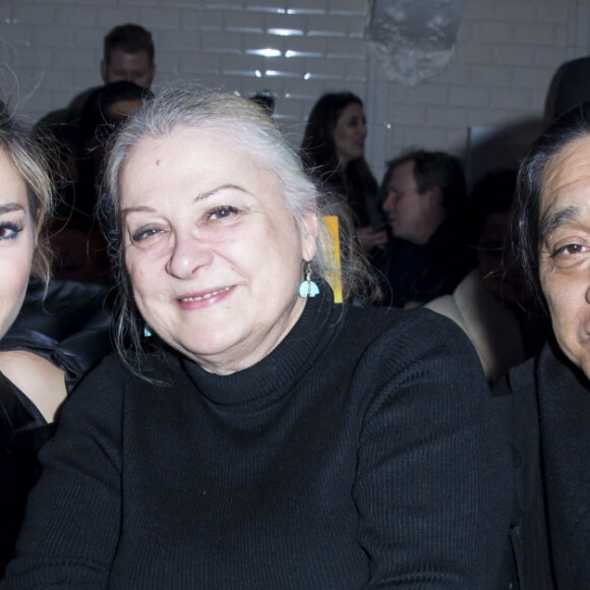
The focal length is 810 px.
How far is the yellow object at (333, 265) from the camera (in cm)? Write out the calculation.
Edges: (330, 215), (336, 303)
Physical span ≈ 17.6 cm
Apparent span = sqrt((336 - 330)^2 + (303 - 215)^2) = 88 px
Depth = focal length * physical span / apparent span = 810 * 17.6 / 88 = 162.0 cm
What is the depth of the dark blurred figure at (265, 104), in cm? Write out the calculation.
Edges: (251, 96), (273, 115)
Physical span ≈ 15.9 cm
Apparent span = sqrt((273 - 251)^2 + (115 - 96)^2) = 29 px
Depth = focal length * physical span / apparent span = 810 * 15.9 / 29 = 444.1 cm
